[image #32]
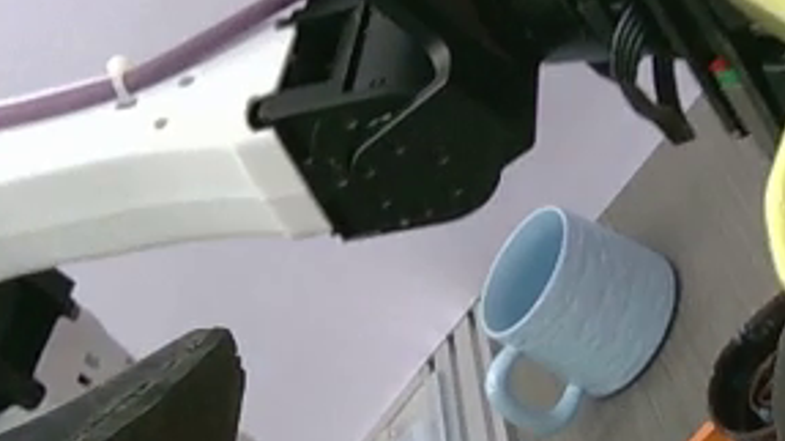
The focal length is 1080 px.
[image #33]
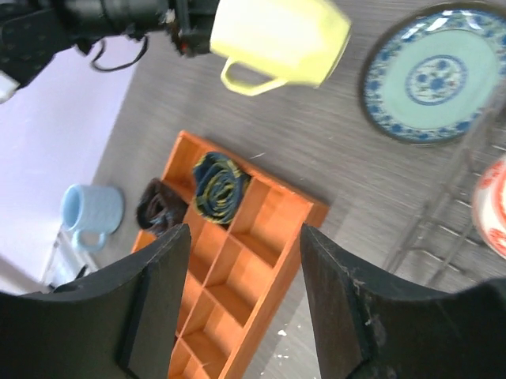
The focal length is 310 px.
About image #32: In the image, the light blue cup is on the right.
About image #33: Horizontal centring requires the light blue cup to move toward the right.
